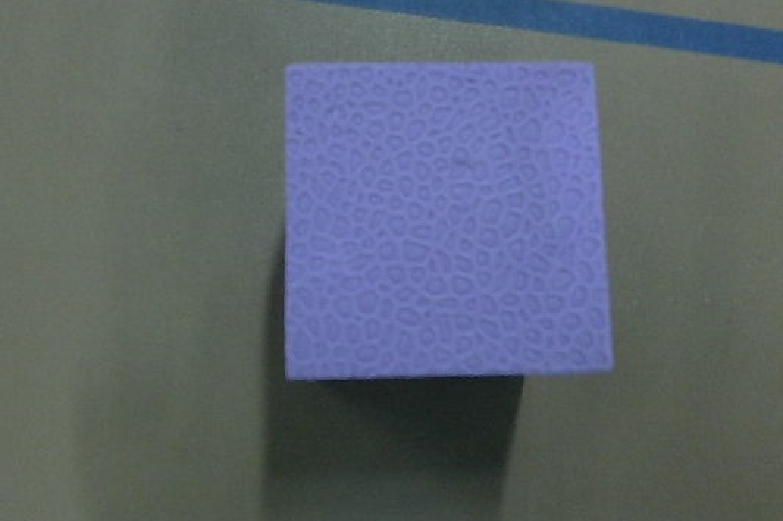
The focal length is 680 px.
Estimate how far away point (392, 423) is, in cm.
18.3
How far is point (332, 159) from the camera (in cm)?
12.9
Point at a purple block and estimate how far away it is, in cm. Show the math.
Pixel: (447, 219)
Endpoints: (286, 221), (603, 219)
Apparent size = sqrt((603 - 286)^2 + (221 - 219)^2) = 317 px
Actual size: about 6.0 cm
Distance from the camera = focal length * actual size / apparent size = 680 * 6.0 / 317 = 12.9 cm
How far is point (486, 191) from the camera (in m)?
0.129
